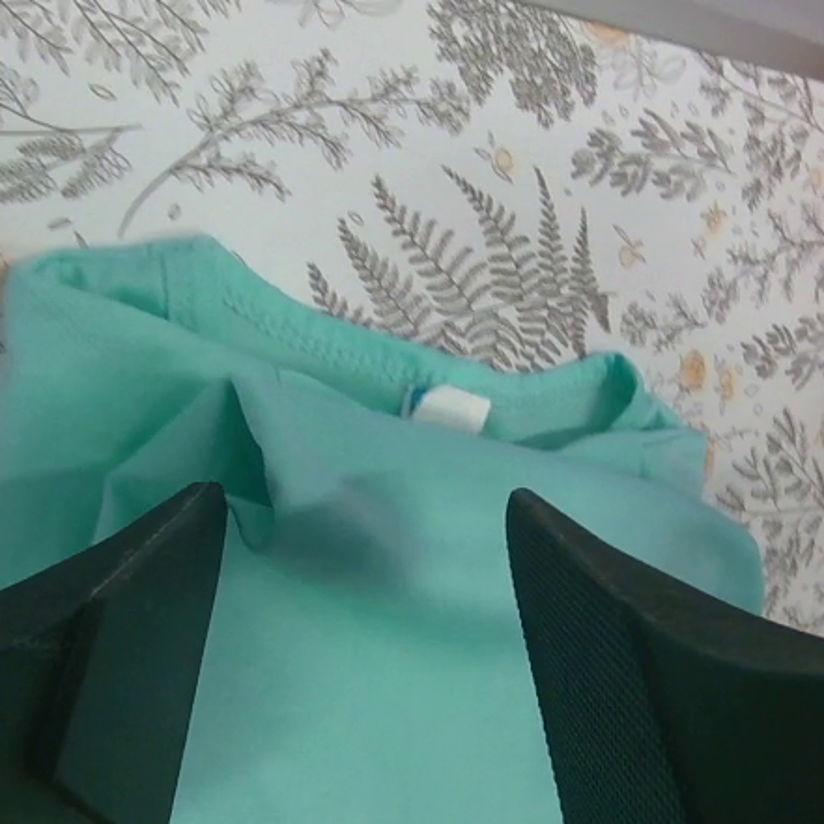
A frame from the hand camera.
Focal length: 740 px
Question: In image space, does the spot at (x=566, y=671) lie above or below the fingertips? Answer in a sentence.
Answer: In the picture, the spot at (x=566, y=671) is below the fingertips.

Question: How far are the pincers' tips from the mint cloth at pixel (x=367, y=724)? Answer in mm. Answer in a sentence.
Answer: The separation between the fingertips and the mint cloth measures 88 millimeters.

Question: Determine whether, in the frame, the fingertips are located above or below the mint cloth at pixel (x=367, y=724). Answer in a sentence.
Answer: The fingertips appear above the mint cloth at pixel (x=367, y=724) in the frame.

